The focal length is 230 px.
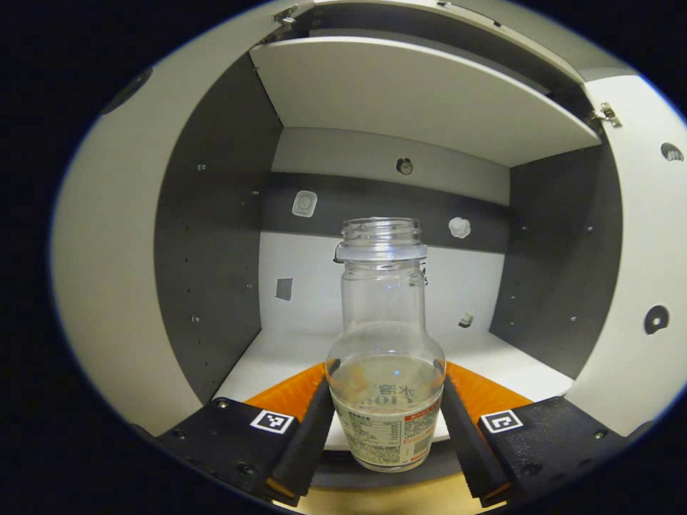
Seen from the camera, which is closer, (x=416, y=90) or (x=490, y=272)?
(x=416, y=90)

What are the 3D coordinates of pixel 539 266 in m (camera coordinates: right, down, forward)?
(0.332, 0.017, 0.288)

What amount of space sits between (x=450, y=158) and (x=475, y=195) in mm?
96

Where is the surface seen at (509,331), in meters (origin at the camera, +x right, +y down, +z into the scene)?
(0.318, 0.168, 0.340)

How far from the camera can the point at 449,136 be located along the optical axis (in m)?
0.320

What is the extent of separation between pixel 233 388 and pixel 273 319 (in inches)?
7.11

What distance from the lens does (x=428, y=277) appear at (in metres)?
0.388

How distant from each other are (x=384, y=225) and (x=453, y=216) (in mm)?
345

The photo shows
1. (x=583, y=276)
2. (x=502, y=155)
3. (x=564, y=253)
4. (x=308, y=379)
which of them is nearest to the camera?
(x=308, y=379)

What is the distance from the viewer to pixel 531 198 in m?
0.311

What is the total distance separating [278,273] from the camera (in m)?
0.375

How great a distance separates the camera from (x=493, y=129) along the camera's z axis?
24.6 cm

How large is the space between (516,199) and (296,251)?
1.459 feet

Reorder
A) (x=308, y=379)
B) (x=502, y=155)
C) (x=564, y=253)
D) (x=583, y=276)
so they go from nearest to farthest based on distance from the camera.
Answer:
1. (x=308, y=379)
2. (x=583, y=276)
3. (x=564, y=253)
4. (x=502, y=155)

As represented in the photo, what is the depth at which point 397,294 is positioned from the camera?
0.314ft

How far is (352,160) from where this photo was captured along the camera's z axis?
1.196 feet

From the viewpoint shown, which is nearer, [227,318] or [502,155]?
[227,318]

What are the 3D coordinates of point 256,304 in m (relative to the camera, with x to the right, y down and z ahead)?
(-0.153, 0.088, 0.368)

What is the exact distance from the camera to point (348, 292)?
4.08 inches

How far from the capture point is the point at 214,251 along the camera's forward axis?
22.8cm

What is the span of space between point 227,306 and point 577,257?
1.624 feet

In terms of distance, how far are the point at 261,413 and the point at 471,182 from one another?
0.483m

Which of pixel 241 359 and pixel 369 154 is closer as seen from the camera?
pixel 241 359
